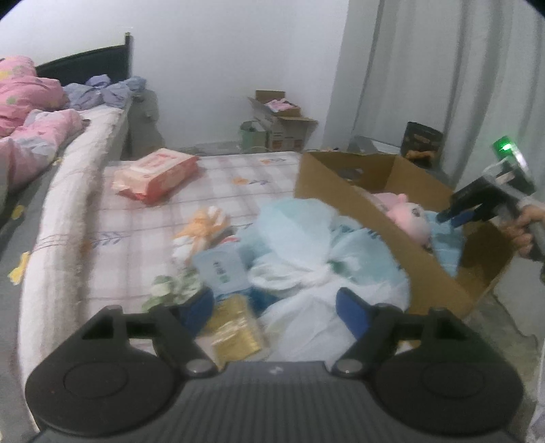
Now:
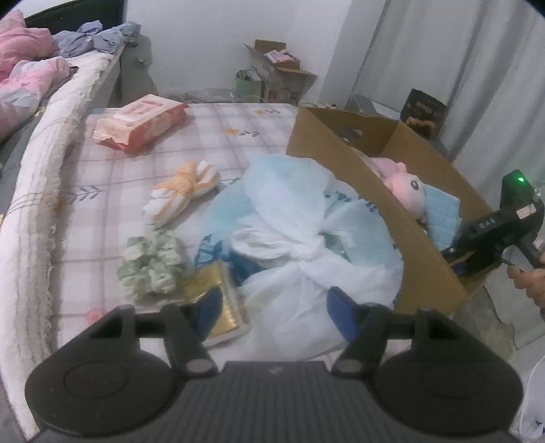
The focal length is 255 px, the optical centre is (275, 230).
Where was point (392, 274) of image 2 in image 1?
[399, 291]
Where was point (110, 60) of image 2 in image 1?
[120, 114]
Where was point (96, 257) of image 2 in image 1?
[121, 295]
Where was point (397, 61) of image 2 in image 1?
[391, 97]
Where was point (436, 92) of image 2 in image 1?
[431, 122]
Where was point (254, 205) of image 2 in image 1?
[268, 243]
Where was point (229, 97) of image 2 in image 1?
[235, 149]
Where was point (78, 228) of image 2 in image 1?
[102, 269]
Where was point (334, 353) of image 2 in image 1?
hidden
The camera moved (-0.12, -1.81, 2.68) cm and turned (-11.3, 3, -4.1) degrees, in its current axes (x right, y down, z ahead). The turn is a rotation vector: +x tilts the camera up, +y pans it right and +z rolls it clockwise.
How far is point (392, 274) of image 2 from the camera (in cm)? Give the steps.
Same point in image 1: (399, 291)
Lens distortion: too large to triangulate
Depth ≈ 20.7 cm
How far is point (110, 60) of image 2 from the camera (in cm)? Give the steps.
Same point in image 1: (120, 114)
Lens distortion: too large to triangulate
Depth ≈ 74.3 cm
